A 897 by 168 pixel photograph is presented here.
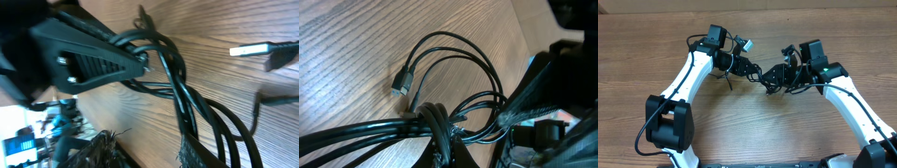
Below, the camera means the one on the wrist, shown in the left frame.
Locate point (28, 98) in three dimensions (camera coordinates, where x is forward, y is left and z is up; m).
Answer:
(0.119, 0.095, -0.012)

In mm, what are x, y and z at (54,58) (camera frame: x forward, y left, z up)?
(113, 71, 19)

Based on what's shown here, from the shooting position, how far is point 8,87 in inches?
4.26

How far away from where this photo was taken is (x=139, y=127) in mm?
419

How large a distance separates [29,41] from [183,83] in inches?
4.41

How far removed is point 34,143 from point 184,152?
3216 mm

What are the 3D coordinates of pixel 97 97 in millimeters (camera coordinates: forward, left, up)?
(635, 213, -61)

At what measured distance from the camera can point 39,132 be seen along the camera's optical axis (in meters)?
3.026

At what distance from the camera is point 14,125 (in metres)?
2.934

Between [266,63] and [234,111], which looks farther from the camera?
[234,111]

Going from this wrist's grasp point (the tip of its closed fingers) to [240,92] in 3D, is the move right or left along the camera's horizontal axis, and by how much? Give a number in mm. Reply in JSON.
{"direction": "right", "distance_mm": 133}

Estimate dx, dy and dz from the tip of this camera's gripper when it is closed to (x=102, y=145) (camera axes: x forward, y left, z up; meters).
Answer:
(-0.023, 0.022, 0.005)

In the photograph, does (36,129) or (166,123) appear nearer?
(166,123)

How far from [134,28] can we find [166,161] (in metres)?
0.337

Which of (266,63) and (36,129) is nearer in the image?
(266,63)

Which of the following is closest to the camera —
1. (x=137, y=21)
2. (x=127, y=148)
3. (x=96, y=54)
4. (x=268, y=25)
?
(x=96, y=54)

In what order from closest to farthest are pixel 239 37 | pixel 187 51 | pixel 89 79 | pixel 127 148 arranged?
pixel 89 79 → pixel 239 37 → pixel 187 51 → pixel 127 148

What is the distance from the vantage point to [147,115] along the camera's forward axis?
0.389m

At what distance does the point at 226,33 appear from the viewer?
224 mm

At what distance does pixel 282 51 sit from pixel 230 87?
0.245 ft

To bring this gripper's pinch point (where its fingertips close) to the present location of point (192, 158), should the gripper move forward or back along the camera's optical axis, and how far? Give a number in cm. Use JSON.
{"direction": "back", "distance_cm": 2.3}

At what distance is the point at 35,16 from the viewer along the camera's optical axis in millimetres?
111

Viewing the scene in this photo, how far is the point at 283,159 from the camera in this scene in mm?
187

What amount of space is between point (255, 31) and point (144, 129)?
1.046ft

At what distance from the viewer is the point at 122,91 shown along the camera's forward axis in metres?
0.473

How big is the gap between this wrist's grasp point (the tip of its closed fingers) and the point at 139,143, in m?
0.359

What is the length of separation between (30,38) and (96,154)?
0.300 ft
